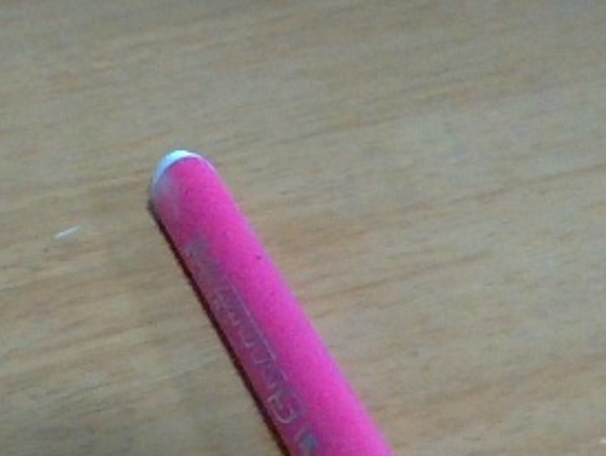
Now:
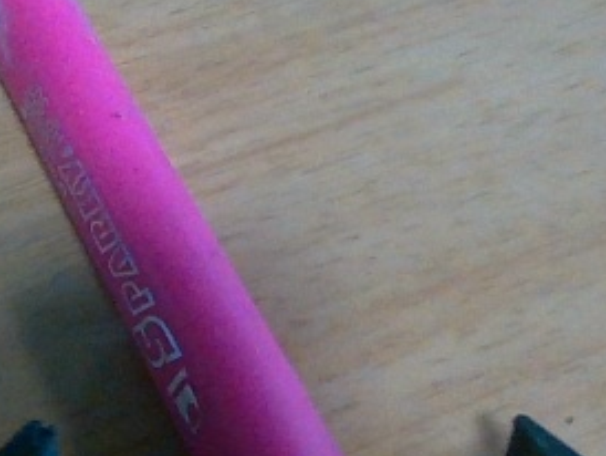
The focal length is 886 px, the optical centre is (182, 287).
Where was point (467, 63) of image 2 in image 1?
[493, 241]
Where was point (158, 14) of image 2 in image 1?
[273, 193]
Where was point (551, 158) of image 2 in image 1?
[553, 309]
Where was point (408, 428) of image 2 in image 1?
out of view
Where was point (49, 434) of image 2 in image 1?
on the gripper
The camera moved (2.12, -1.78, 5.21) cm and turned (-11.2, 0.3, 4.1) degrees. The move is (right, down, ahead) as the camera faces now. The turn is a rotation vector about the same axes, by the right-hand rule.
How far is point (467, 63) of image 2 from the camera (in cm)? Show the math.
Match in image 1: (493, 241)
Lens distortion: small
With the camera's turn undone = (493, 241) rotated by (11.2, -0.3, -4.1) degrees = (487, 41)
Parallax in y = 41 - 63 = -22 px
Pixels from centre = 41 - 287 = -246 px
Depth = (focal length * move down - pixels from centre * move ahead) / parallax = (886 * (-1.78) - (-246) * 5.21) / (-22) = (-1577.08 - (-1281.66)) / (-22) = -295.42 / (-22) = 13.4 cm
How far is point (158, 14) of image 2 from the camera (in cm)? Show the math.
Match in image 1: (273, 193)
Lens distortion: small
With the camera's turn undone = (273, 193) rotated by (11.2, -0.3, -4.1) degrees = (258, 6)
Parallax in x = 258 - 158 = 100 px
Pixels from centre = 258 - 182 = 76 px
Depth = (focal length * move right - pixels from centre * move ahead) / parallax = (886 * 2.12 - 76 * 5.21) / 100 = (1878.32 - 395.96) / 100 = 1482.36 / 100 = 14.8 cm
